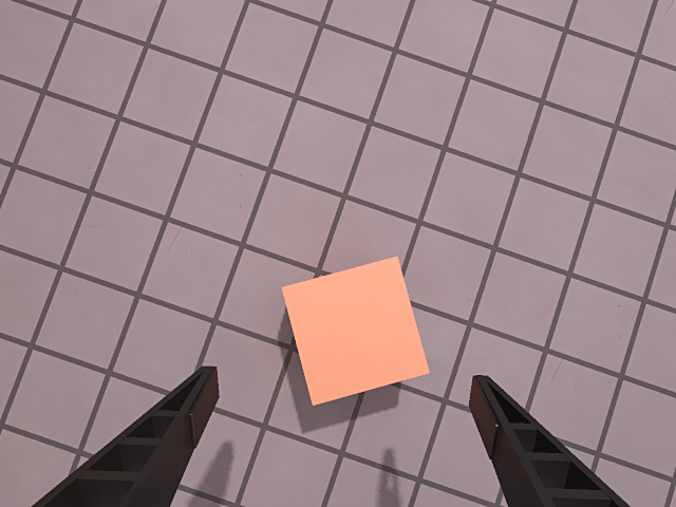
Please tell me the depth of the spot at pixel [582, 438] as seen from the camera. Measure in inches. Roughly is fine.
The spot at pixel [582, 438] has a depth from the camera of 10 inches.

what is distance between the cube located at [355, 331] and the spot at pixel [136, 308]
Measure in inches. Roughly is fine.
From the cube located at [355, 331] to the spot at pixel [136, 308] it is 5 inches.

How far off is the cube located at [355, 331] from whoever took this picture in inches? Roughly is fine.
In this image, the depth of the cube located at [355, 331] is roughly 8 inches.

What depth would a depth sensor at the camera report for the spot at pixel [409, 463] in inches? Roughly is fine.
From the lens, the spot at pixel [409, 463] is about 10 inches away.

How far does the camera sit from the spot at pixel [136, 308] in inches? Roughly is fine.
In this image, the depth of the spot at pixel [136, 308] is roughly 10 inches.

